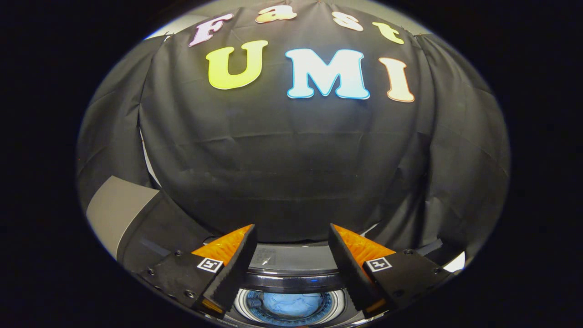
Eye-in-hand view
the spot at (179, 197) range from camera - 0.73 metres
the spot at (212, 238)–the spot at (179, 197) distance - 0.49 metres
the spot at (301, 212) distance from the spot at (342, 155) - 0.44 metres
